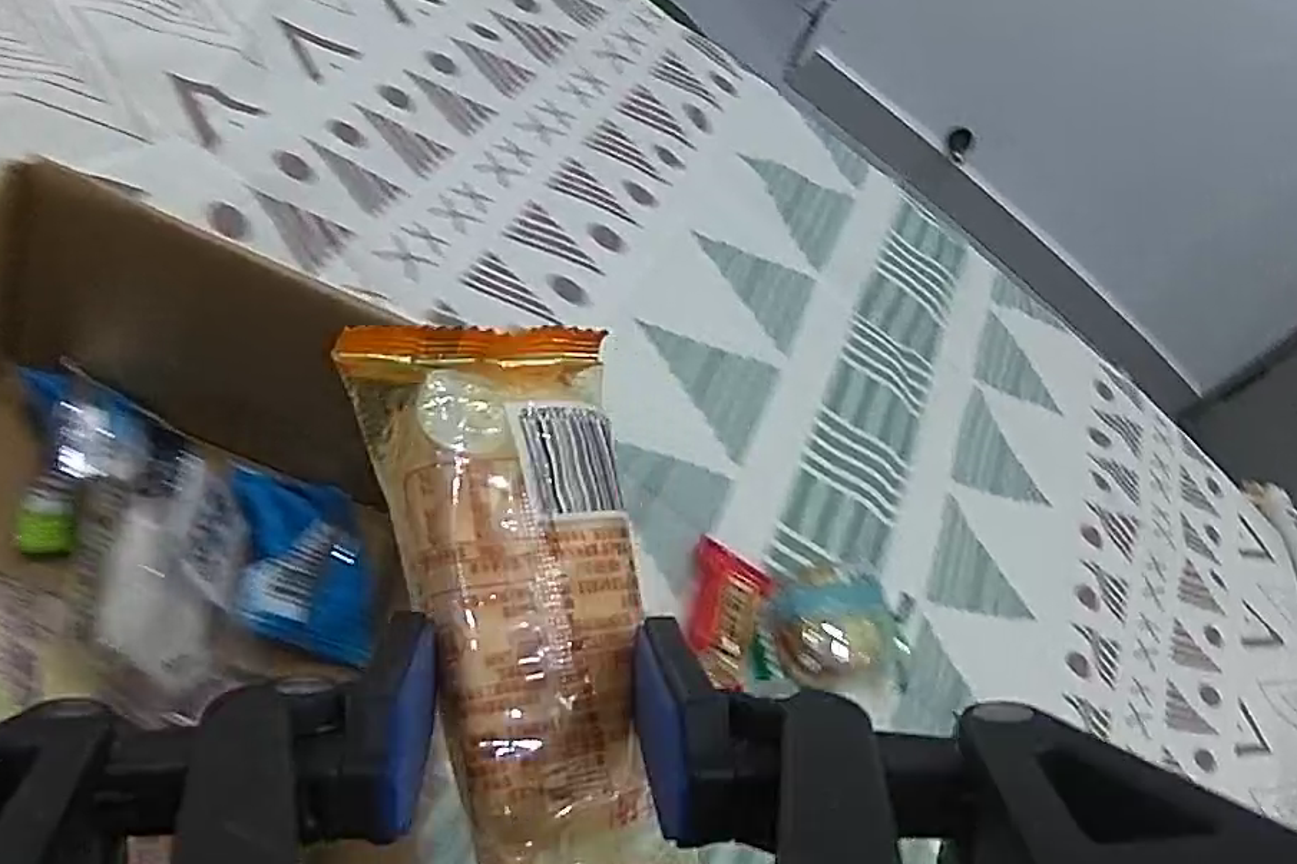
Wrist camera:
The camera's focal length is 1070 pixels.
Pulling the blue packet @ (298, 565) toward the side edge of the photo it's closest to: left or right?
left
If the blue packet @ (298, 565) drifted to the left in the image, would it gain clearance from the orange cake packet @ (528, 593)?
yes
Would the blue packet @ (298, 565) need a longer hook than the orange cake packet @ (528, 593) to pull it in to the camera?
yes
If this were one lens of a stereo pair, which would show the larger disparity between left and right images: the blue packet @ (298, 565) or the orange cake packet @ (528, 593)?
the orange cake packet
